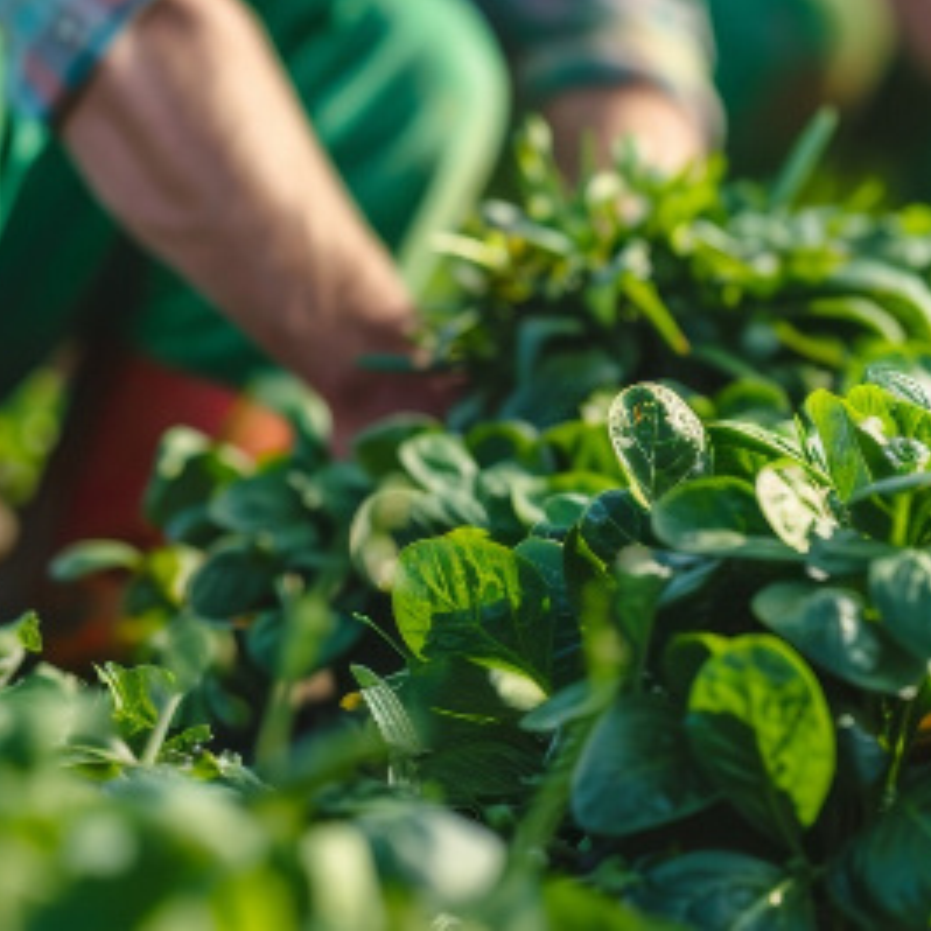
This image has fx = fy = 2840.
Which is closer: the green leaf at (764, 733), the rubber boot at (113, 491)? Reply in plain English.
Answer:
Comparing the green leaf at (764, 733) with the rubber boot at (113, 491), the nearer to the camera is the green leaf.
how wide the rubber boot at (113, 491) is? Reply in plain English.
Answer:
The rubber boot at (113, 491) has a width of 0.09 m.
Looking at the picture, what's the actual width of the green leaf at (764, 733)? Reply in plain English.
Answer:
The real width of the green leaf at (764, 733) is roughly 0.06 m.
